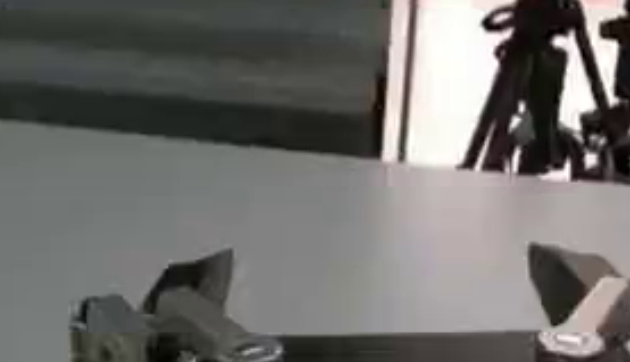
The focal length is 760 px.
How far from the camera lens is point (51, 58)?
4.203ft

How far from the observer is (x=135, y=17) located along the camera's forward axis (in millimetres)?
1557

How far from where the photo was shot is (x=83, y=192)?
59.1cm

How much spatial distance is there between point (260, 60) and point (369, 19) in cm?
28.6

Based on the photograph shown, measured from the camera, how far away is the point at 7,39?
4.552 feet

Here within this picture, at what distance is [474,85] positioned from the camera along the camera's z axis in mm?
1529

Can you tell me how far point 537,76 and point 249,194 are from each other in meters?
0.656

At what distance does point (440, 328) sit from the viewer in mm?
436

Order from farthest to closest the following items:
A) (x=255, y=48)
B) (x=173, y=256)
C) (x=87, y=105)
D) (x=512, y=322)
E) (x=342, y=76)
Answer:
1. (x=87, y=105)
2. (x=255, y=48)
3. (x=342, y=76)
4. (x=173, y=256)
5. (x=512, y=322)

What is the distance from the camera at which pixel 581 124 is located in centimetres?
120.6

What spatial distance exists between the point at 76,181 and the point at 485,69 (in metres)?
1.076

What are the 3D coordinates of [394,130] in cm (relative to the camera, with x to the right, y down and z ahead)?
(16.2, -10.2, 151.1)

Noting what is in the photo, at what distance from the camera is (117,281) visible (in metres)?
0.466

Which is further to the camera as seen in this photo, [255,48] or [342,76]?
[255,48]

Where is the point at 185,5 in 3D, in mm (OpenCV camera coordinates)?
(-262, -357, 1528)

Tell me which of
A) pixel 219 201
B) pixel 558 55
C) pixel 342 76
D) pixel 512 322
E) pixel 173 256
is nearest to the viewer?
pixel 512 322

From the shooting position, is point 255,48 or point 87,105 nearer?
point 255,48

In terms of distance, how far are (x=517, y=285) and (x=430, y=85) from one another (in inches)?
42.96

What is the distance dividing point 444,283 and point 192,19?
117.8cm

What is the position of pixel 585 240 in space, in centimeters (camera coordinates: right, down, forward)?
(19.7, 4.3, 54.2)

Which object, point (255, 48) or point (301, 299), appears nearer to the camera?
point (301, 299)

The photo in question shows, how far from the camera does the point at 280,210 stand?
1.870 ft

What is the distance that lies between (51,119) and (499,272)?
1.326 metres
